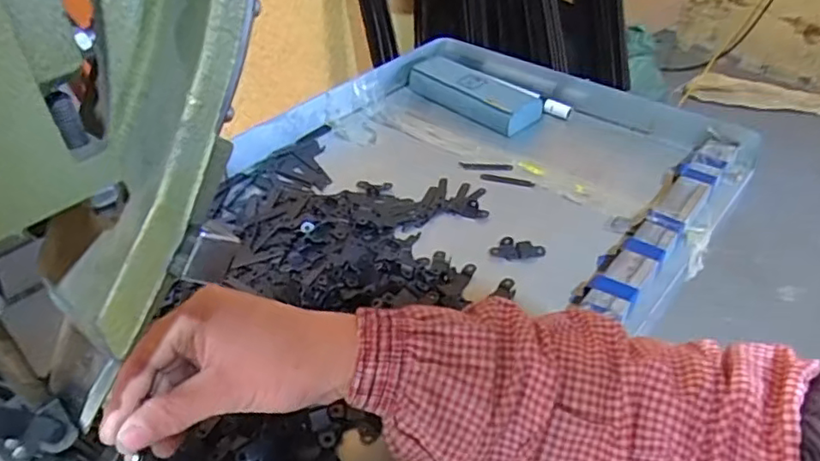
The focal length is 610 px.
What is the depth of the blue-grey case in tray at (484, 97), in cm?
72.0
